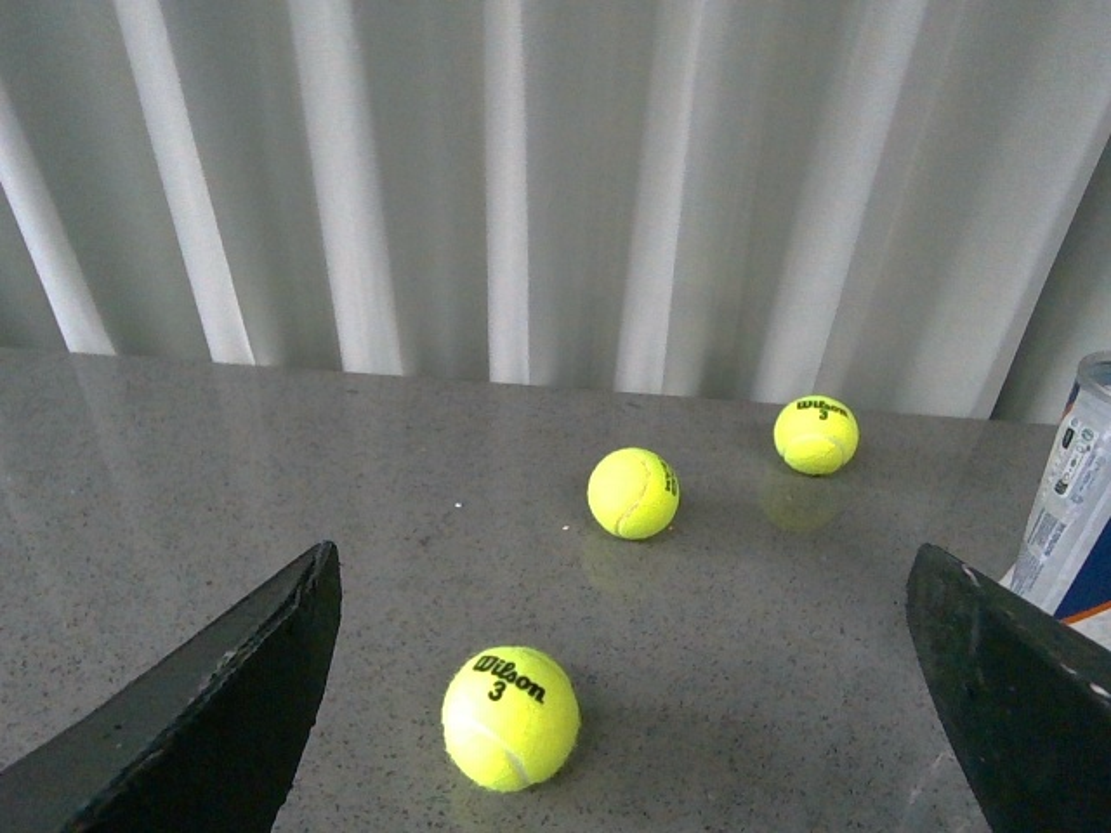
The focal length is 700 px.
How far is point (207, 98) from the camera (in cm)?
58.0
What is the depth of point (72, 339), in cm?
72.9
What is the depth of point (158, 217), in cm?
66.6
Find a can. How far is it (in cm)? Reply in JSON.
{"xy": [1077, 504], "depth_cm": 33.1}
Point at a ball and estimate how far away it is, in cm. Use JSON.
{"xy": [507, 719], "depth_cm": 32.2}
